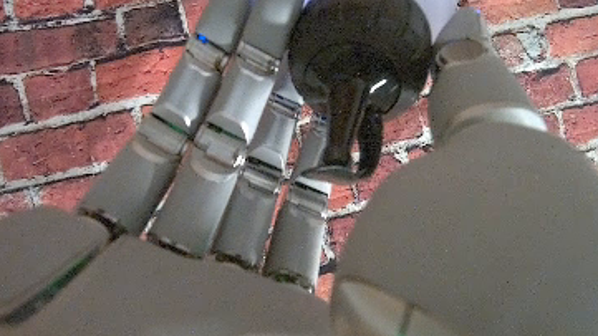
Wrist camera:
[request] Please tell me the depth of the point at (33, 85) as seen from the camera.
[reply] 49.0 cm
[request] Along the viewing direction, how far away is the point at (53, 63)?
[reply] 49.7 cm
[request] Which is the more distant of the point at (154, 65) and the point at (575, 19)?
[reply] the point at (575, 19)
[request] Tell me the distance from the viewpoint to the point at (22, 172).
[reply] 47.3 cm
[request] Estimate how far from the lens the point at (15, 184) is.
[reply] 47.0 cm
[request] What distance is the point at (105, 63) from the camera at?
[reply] 50.7 cm
